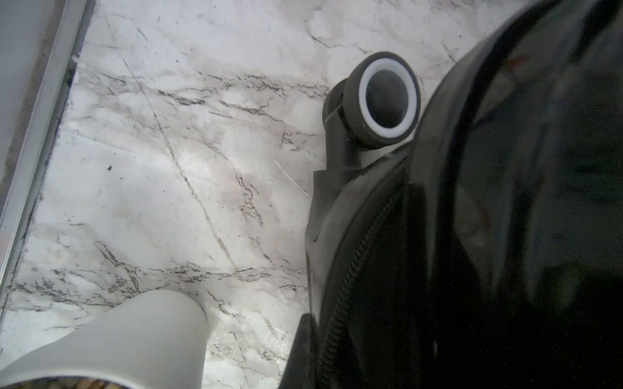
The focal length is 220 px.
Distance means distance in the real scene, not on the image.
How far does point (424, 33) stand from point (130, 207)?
273 millimetres

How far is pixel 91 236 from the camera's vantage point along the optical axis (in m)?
0.149

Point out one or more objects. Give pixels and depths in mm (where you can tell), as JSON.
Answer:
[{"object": "zipper track", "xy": [349, 279]}, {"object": "white pot", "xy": [135, 336], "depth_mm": 104}, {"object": "white-rimmed wheel", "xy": [384, 98]}]

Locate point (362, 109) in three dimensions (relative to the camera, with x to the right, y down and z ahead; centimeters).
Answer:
(2.8, -4.7, 12.4)

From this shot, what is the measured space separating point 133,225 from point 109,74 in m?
0.096

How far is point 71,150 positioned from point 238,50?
0.128 metres

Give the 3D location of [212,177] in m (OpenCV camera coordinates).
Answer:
(-0.076, -0.014, 0.164)

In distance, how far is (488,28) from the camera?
21.1 centimetres

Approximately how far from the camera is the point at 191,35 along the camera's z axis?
0.506 feet

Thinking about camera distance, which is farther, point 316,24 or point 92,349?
point 316,24

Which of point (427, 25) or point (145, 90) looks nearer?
point (145, 90)

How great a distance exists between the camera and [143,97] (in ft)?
0.493

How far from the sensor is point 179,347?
116 millimetres

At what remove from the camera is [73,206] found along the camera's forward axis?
0.145 metres

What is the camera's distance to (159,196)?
0.513ft

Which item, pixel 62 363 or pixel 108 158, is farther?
pixel 108 158

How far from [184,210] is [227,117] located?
7.2 cm

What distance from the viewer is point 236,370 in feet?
0.584
